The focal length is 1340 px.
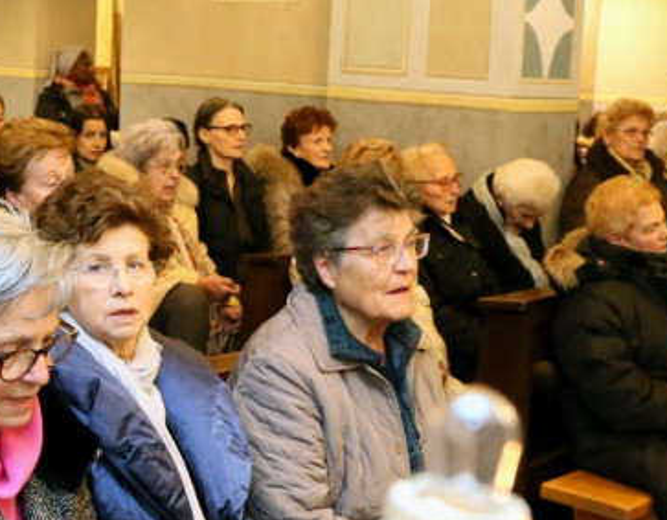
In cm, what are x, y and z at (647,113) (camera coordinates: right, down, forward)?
(142, -66, 614)

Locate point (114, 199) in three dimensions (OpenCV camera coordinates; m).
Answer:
(-0.41, -0.11, 2.51)

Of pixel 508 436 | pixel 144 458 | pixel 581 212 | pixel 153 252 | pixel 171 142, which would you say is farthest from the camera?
pixel 581 212

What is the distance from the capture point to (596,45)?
11236 mm

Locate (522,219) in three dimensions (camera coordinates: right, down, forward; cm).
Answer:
(72, -15, 515)

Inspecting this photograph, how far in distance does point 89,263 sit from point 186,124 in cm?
600

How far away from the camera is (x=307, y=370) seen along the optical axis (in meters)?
2.58

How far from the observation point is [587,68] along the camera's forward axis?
36.9ft

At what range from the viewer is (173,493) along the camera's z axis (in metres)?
2.20

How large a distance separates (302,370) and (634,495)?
1492 millimetres

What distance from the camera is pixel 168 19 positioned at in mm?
8412

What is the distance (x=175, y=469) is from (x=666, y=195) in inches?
173

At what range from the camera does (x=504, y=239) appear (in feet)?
16.7

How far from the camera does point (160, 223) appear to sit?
260cm

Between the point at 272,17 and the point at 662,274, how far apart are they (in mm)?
4419

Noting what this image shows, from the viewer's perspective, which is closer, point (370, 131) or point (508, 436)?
point (508, 436)

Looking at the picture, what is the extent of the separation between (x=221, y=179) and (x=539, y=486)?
2217mm

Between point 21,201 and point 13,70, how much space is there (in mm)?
6122

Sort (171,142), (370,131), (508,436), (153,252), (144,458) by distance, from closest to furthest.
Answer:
(508,436)
(144,458)
(153,252)
(171,142)
(370,131)

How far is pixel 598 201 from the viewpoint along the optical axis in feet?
13.0

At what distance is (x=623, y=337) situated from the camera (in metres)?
3.81

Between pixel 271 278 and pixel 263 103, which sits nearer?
pixel 271 278

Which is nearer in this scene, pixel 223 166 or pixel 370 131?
pixel 223 166
